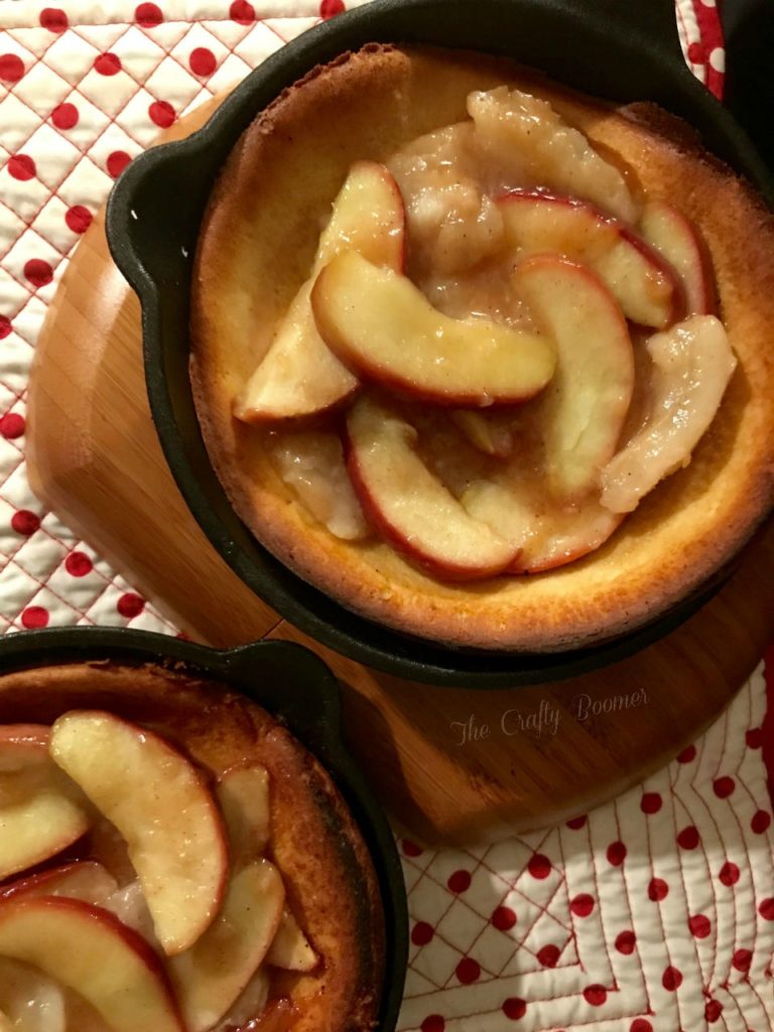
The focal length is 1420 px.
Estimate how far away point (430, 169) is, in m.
0.374
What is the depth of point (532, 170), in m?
0.373
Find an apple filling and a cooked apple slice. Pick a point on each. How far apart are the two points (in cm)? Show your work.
Apple filling: pixel (493, 347), depth: about 35.8 cm
Cooked apple slice: pixel (298, 335), depth: about 35.9 cm
Offset across the image: about 4.9 cm
Depth offset = 35.9 - 35.8 = 0.1 cm
Straight-line distance = sqrt(offset across the image^2 + depth offset^2) = sqrt(4.9^2 + 0.1^2) = 4.9 cm
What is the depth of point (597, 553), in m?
0.374
